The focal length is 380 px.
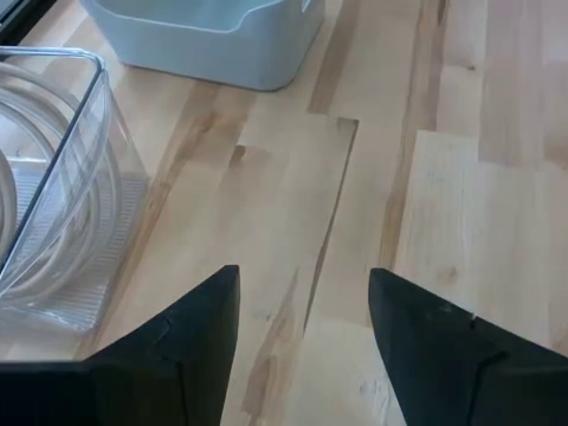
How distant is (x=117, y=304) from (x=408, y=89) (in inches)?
10.82

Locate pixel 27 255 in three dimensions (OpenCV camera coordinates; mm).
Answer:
(-112, 18, 161)

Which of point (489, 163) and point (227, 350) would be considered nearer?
point (227, 350)

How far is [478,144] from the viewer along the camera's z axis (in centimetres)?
28.5

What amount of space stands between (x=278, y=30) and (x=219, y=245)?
0.158 m

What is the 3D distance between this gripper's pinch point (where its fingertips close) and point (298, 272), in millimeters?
142

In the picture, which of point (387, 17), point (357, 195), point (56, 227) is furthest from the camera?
point (387, 17)

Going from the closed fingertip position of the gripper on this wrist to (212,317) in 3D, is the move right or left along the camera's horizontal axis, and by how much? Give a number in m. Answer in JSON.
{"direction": "left", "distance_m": 0.020}

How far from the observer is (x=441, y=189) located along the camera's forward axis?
0.884 feet

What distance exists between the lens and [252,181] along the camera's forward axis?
0.285 metres

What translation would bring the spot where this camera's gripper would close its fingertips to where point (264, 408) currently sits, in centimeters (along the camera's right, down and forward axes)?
(-1.7, 9.1, 10.6)

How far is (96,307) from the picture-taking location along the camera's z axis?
247 millimetres

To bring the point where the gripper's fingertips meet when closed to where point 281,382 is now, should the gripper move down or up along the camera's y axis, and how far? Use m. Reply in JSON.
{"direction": "down", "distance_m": 0.079}

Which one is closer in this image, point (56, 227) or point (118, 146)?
point (56, 227)

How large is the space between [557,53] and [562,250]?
18.0cm

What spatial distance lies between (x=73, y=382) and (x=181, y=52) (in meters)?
0.325

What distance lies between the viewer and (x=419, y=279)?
24.2cm

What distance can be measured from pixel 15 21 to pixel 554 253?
52.1 centimetres

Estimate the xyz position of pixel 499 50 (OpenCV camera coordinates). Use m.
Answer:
(0.182, -0.137, 0.329)

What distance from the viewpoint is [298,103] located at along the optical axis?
1.040 ft

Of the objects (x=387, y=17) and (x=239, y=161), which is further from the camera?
(x=387, y=17)

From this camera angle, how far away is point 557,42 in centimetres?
32.8

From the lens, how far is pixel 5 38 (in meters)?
0.376

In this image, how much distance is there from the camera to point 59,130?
22.1 centimetres

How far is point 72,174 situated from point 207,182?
107 millimetres

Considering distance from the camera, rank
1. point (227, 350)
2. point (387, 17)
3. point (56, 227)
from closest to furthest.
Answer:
point (227, 350)
point (56, 227)
point (387, 17)

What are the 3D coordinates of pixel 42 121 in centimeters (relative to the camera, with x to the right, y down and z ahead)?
(-14.3, -5.4, 22.0)
